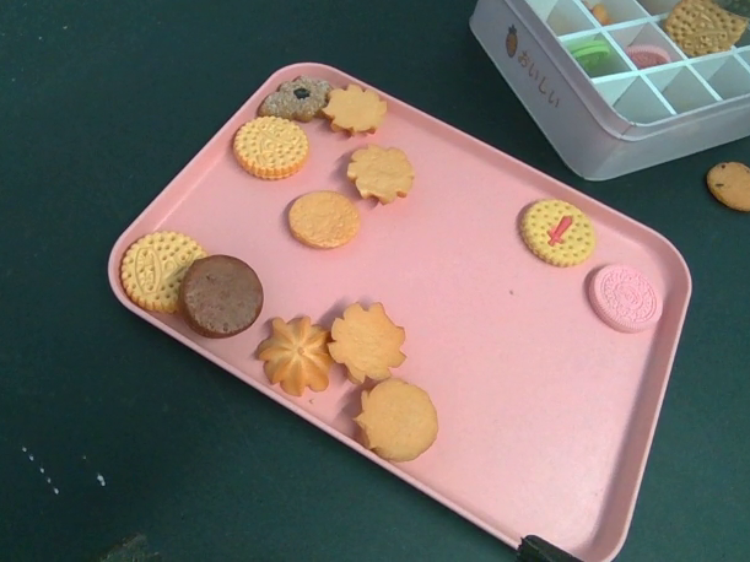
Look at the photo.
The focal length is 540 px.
**Question:** If the picture were mirrored top-to-bottom, would the pale pink cookie at <622, 295> then sit nearer the top edge than the orange cookie at <381, 174>?
**Answer:** yes

**Question:** If the pale pink cookie at <622, 295> is nudged a bit to the right in the camera view, does the horizontal gap between it and the dark brown cookie at <222, 291> shrink?
**Answer:** no

**Question:** When the orange cookie at <381, 174> is spotted after the pale pink cookie at <622, 295> during a straight side-to-side glance across the photo, toward which side, left or right, is the glance moving?
**Answer:** left

**Question:** In a vertically flipped version of this photo, is the dark brown cookie at <222, 291> on the right or left?
**Answer:** left

**Question:** Should a rope on the tray at <544, 384> be pulled leftwards to centre it in the frame?
**Answer:** yes

